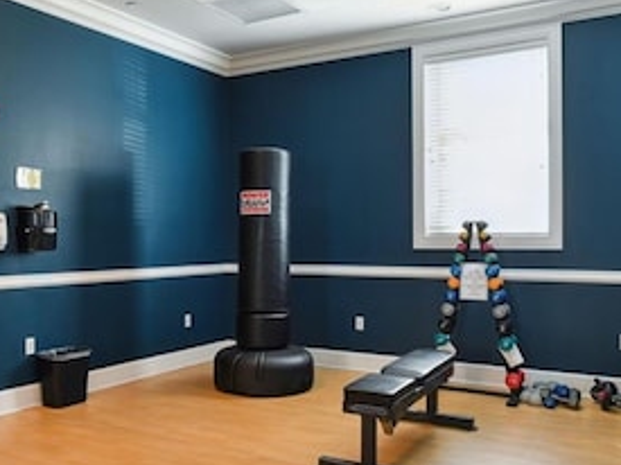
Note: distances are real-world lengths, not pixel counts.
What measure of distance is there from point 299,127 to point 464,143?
1594 millimetres

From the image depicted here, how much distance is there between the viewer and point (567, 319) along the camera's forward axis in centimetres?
538

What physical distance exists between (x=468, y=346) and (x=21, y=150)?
3.90m

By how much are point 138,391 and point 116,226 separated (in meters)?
1.37

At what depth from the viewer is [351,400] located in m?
3.31

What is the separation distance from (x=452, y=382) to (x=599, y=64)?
275 cm

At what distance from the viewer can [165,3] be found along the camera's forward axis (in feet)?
16.6

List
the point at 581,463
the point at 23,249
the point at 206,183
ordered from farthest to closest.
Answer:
the point at 206,183
the point at 23,249
the point at 581,463

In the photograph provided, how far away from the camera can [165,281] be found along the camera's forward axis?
5870mm

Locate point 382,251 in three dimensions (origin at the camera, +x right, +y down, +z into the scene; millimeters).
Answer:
(622, 178, 6057)

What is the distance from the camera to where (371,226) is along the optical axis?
6.11 m

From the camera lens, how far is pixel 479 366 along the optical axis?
5587 millimetres

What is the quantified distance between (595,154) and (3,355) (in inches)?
183

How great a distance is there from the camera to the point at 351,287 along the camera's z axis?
20.3ft

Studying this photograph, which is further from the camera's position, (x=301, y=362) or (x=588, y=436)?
(x=301, y=362)

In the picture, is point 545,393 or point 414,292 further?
point 414,292

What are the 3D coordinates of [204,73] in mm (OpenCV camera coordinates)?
(-1098, -1603, 6480)

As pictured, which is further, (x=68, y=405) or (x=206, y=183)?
(x=206, y=183)

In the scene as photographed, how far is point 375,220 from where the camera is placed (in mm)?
6091

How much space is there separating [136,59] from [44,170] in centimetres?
145

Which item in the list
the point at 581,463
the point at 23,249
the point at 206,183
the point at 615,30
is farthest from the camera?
the point at 206,183

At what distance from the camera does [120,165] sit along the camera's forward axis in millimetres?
5352

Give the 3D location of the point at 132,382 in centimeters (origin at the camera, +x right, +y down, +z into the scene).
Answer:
(-152, 127, 534)
